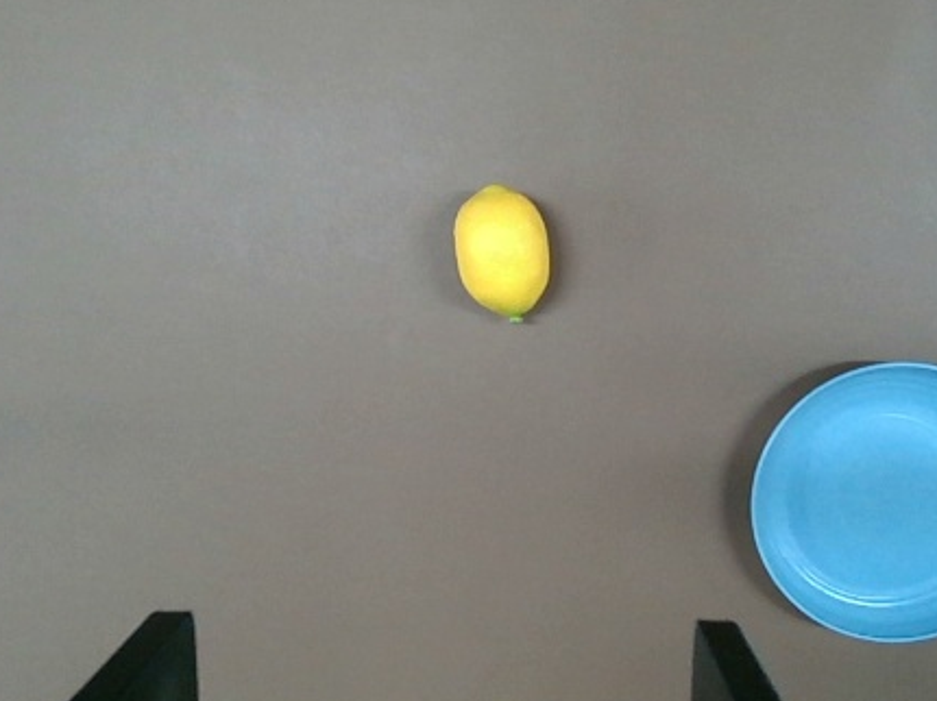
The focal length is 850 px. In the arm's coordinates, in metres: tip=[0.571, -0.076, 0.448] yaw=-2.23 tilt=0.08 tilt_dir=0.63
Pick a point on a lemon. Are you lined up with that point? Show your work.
Lemon: pixel (500, 229)
Spot straight below the gripper: (533, 386)
Gap right in the picture ≈ -0.018 m
Gap up in the picture ≈ 0.109 m
Picture right, in the arm's axes = (cos(yaw), sin(yaw)) = (cos(-2.23), sin(-2.23)) = (-0.612, -0.790)
Picture up, in the arm's axes = (-sin(yaw), cos(yaw)) = (0.790, -0.612)
Move = gap right × picture right + gap up × picture up = -0.018 × (-0.612, -0.790) + 0.109 × (0.790, -0.612) = (0.097, -0.052) m
New position = tip + move = (0.571, -0.076) + (0.097, -0.052) = (0.668, -0.128) m
Distance to move = √(0.097² + (-0.052)²) = 0.110 m
Lined up (within 0.02 m)? 0.110 ≥ 0.02, so no
